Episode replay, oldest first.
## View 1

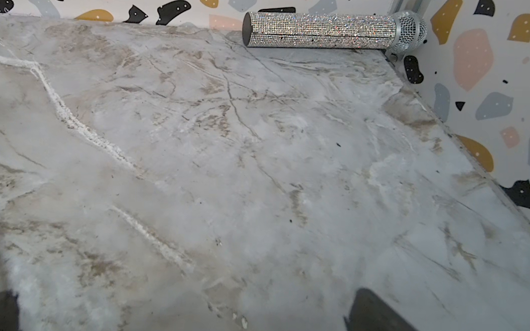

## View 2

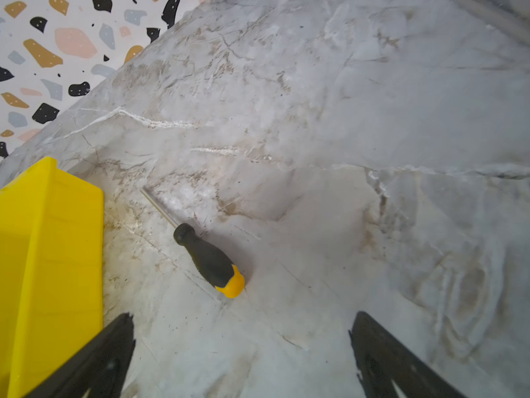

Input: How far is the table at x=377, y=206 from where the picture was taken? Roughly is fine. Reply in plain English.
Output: 19 centimeters, roughly.
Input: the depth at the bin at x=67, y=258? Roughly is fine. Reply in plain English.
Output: Roughly 21 centimeters.
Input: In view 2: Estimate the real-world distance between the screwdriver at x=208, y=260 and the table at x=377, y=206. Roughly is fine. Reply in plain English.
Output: About 14 centimeters apart.
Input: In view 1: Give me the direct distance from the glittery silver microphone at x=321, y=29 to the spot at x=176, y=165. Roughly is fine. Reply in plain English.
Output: That's roughly 26 centimeters.
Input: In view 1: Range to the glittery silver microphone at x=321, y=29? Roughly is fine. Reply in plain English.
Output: Looks like 42 centimeters.
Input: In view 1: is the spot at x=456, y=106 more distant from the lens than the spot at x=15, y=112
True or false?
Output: True.
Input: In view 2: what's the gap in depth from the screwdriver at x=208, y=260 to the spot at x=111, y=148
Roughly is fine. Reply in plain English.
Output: Around 14 centimeters, I think.
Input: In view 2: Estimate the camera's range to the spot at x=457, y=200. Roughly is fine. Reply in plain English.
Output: 17 centimeters, roughly.
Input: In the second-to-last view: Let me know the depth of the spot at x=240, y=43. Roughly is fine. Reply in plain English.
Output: I'd estimate 41 centimeters.
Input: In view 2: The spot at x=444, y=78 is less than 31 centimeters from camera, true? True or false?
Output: True.
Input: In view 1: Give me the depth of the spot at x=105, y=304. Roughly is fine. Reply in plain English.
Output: Roughly 18 centimeters.
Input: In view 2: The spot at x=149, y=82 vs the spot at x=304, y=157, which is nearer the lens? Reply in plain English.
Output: Going with the spot at x=304, y=157.
